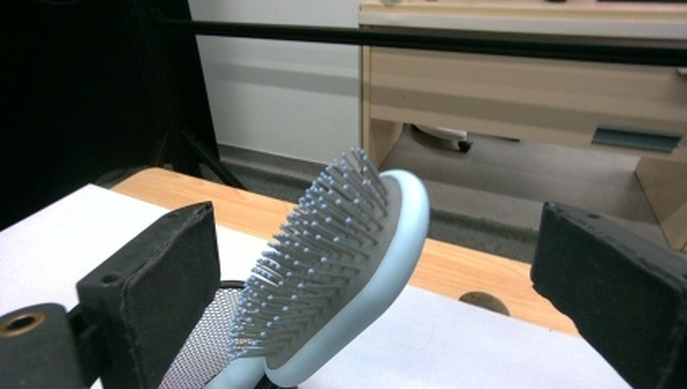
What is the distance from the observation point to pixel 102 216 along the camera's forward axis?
1.467ft

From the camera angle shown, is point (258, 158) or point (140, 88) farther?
point (258, 158)

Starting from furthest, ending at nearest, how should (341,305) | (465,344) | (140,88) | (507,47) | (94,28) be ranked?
(140,88), (94,28), (507,47), (465,344), (341,305)

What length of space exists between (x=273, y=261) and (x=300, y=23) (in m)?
1.295

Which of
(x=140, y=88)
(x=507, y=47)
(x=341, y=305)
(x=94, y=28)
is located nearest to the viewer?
(x=341, y=305)

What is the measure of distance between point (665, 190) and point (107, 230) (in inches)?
70.78

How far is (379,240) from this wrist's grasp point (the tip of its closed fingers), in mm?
13

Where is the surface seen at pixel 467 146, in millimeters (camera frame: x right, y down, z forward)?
(641, -248, 1793)

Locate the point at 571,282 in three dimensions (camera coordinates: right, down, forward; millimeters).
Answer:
(55, 21, 84)

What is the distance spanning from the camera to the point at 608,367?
0.899 feet

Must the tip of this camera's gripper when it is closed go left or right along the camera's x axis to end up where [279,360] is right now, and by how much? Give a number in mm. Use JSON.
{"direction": "left", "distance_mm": 35}

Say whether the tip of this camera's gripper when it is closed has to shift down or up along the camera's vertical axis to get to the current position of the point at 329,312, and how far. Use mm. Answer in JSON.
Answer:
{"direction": "down", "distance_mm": 34}

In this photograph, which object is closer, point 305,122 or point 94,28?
point 94,28

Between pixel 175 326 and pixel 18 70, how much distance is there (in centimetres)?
139.4

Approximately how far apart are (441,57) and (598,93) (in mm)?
486

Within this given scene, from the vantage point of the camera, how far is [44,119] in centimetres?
112.3

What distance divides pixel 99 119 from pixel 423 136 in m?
1.517

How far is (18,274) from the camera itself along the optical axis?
36.8 cm

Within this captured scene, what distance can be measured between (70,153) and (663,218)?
2.189 metres

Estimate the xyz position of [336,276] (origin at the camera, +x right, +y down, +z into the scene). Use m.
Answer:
(-0.002, 0.029, 0.124)

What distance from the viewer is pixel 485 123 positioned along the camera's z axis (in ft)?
4.142

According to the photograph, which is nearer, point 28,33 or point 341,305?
point 341,305

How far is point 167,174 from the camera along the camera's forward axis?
1.867 ft

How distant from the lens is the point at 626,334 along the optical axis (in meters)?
0.068

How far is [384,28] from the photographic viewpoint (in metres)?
1.155

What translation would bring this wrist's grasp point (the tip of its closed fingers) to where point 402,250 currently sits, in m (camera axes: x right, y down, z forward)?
(0.011, 0.010, 0.006)

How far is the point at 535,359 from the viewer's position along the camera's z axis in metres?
0.281
